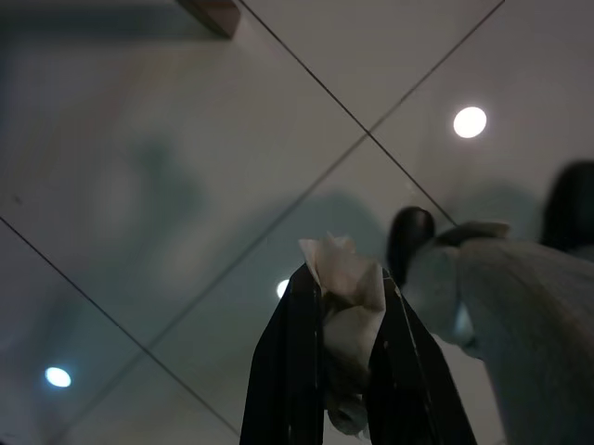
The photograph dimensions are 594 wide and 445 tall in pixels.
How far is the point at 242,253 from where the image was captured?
2.147 feet

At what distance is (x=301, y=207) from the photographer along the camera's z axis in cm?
62.4

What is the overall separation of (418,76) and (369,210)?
8.54 inches

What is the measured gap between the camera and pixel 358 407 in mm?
81

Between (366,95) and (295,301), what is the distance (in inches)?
21.58

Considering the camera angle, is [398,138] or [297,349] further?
[398,138]

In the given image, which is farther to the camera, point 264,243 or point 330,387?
point 264,243

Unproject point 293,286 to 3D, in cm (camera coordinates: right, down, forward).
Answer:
(-0.3, 1.6, 9.1)

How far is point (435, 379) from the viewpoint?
71 millimetres

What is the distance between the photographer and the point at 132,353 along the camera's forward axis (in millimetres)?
722

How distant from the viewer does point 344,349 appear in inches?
3.07

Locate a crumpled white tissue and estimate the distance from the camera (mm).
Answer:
(345, 306), 88 mm

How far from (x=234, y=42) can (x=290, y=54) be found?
0.306ft

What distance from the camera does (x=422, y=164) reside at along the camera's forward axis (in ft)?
1.944

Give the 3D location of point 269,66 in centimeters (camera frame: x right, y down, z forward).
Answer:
(-5.5, -24.1, 59.1)

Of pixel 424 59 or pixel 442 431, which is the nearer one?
pixel 442 431

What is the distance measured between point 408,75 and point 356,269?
0.552 meters

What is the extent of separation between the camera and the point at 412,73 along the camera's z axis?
1.879ft
